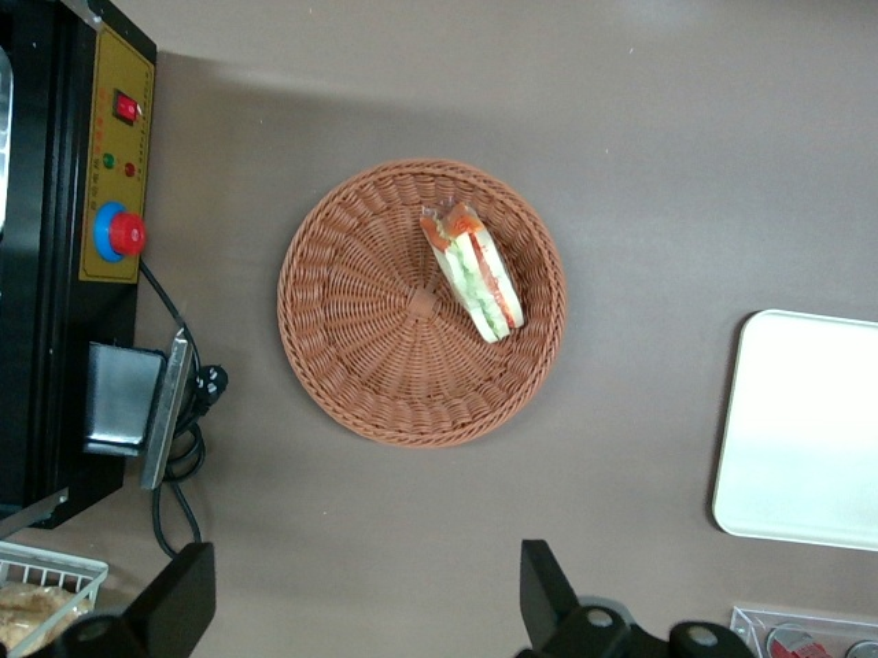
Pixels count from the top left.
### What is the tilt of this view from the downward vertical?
3°

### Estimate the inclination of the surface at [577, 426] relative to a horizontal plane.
0°

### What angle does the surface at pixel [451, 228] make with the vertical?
22°

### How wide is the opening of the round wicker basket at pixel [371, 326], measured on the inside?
28 cm

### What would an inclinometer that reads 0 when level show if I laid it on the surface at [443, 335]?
4°

